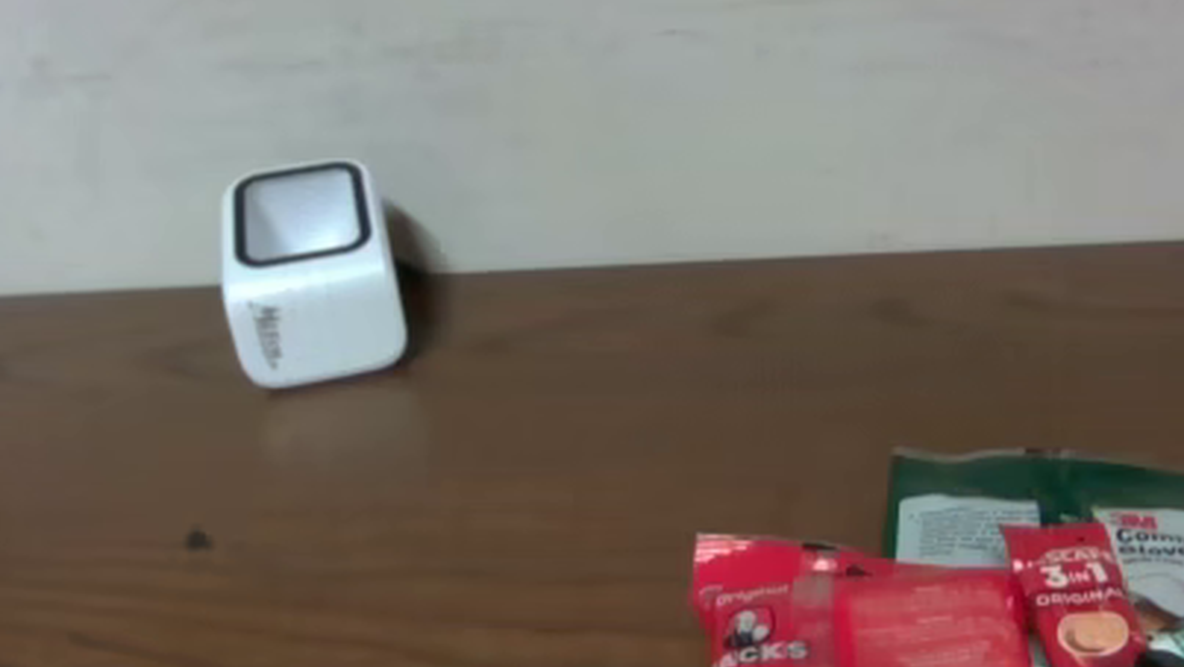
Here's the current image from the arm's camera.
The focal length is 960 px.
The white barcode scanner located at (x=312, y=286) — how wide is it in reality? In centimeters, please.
8.5 centimetres

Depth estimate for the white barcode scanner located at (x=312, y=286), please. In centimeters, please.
48.3 centimetres

